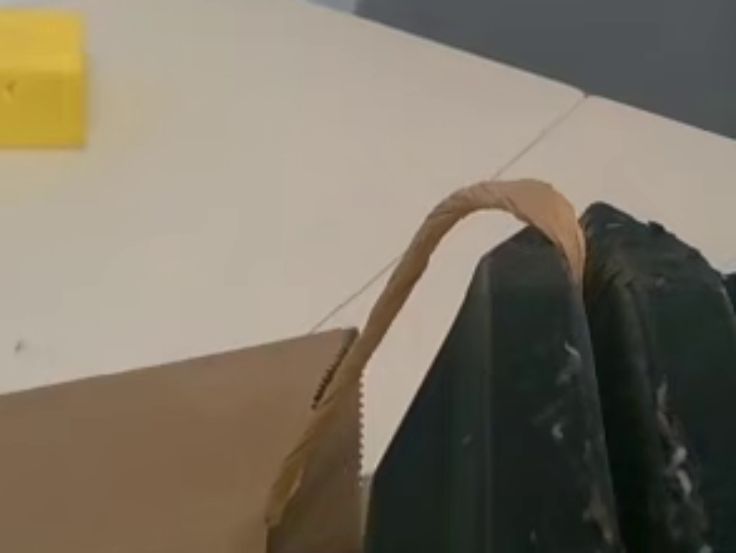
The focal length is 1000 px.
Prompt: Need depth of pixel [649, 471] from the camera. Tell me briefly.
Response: Looks like 6.1 cm.

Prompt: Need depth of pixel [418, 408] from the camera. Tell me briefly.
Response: Looks like 7.3 cm.

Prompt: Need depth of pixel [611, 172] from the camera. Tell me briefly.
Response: Looks like 62.7 cm.

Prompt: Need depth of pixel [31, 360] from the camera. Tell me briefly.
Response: Looks like 41.8 cm.

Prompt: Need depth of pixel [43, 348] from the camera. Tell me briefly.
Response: Looks like 42.4 cm.

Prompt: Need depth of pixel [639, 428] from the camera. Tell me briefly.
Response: Looks like 6.4 cm.

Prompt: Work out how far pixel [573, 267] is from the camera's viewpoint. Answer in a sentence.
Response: It's roughly 8.1 cm from the lens.

